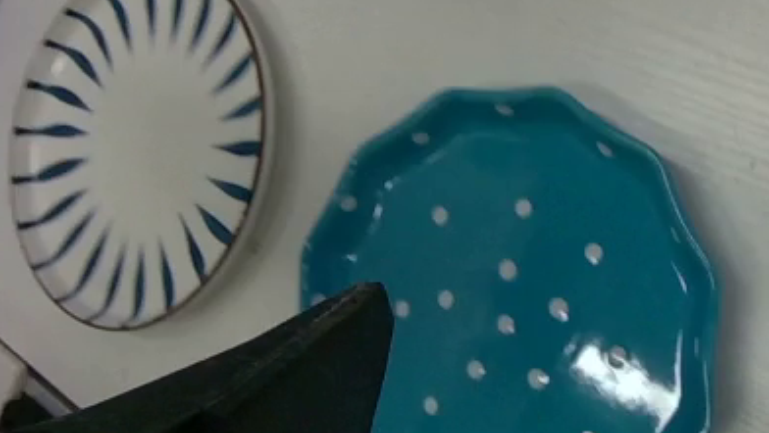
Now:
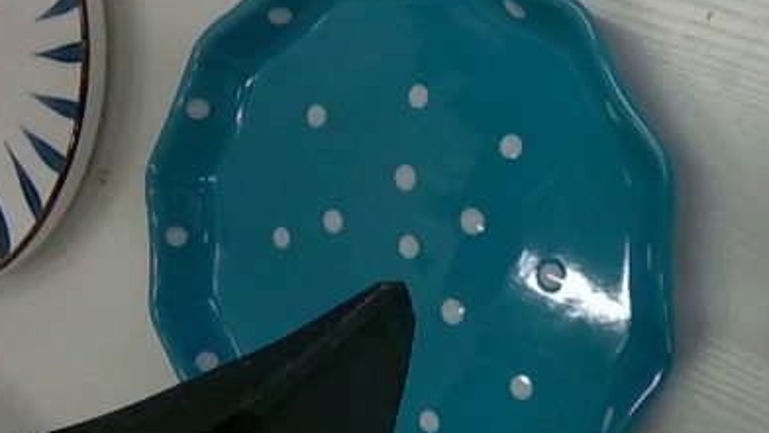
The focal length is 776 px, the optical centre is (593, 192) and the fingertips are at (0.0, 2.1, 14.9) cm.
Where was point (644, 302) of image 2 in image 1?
[691, 382]
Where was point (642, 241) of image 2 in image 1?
[691, 334]
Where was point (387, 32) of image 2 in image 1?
[503, 158]
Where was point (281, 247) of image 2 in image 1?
[401, 317]
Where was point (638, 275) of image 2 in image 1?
[687, 360]
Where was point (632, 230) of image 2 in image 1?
[684, 325]
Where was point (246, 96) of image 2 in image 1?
[386, 197]
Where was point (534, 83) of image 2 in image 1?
[615, 206]
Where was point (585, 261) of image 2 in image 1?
[645, 347]
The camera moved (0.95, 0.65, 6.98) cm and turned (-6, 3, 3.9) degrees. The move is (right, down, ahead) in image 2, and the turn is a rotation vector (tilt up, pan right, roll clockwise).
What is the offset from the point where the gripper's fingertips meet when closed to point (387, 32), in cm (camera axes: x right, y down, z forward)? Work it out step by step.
Same point in image 1: (503, 158)
Lens distortion: small
Without the rotation = (503, 158) rotated by (6, -3, -3.9) degrees = (455, 83)
Shift in x = 455 − 387 = 68 px
Pixels from centre = 455 − 593 = -138 px
Depth = (focal length × move right − pixels from centre × move ahead) / shift = (776 × 0.95 − (-138) × 6.98) / 68 = (737.2 − (-963.24)) / 68 = 1700.44 / 68 = 25.0 cm
Right of the camera = (x − centre x) × depth / focal length = (387 − 593) × 25.0 / 776 = -6.6 cm
Down from the camera = (y − centre y) × depth / focal length = (32 − 192) × 25.0 / 776 = -5.2 cm
From the fingertips = (right, down, depth) − fingertips = (-6.6, -5.2, 25.0) − (0.0, 2.1, 14.9) = (-6.6, -7.3, 10.1) cm
Between the fingers? no
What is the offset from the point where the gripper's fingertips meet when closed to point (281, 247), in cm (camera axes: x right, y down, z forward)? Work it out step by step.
Same point in image 1: (401, 317)
Lens distortion: small
Without the rotation = (401, 317) rotated by (6, -3, -3.9) degrees = (366, 250)
Shift in x = 366 − 281 = 85 px
Pixels from centre = 366 − 593 = -227 px
Depth = (focal length × move right − pixels from centre × move ahead) / shift = (776 × 0.95 − (-227) × 6.98) / 85 = (737.2 − (-1584.46)) / 85 = 2321.66 / 85 = 27.3 cm
Right of the camera = (x − centre x) × depth / focal length = (281 − 593) × 27.3 / 776 = -11.0 cm
Down from the camera = (y − centre y) × depth / focal length = (247 − 192) × 27.3 / 776 = 1.9 cm
From the fingertips = (right, down, depth) − fingertips = (-11.0, 1.9, 27.3) − (0.0, 2.1, 14.9) = (-11.0, -0.2, 12.4) cm
Between the fingers? no
